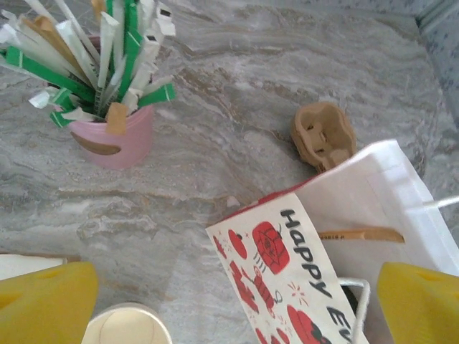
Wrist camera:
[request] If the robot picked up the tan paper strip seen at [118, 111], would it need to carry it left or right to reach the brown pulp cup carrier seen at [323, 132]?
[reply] right
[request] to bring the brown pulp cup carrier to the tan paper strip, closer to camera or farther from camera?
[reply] closer
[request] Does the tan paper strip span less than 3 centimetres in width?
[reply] yes
